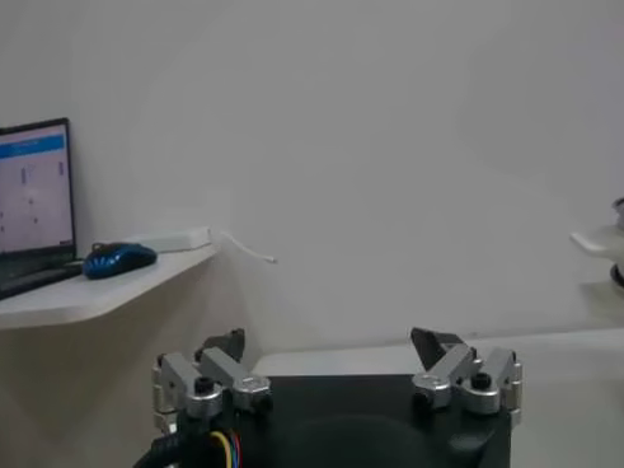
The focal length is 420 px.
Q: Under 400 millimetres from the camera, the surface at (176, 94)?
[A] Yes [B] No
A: B
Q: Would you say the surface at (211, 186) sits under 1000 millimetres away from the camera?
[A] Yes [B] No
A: A
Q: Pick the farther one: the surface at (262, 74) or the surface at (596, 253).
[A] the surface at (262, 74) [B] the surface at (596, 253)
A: A
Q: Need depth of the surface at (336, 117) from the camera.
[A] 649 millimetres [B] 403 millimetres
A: A
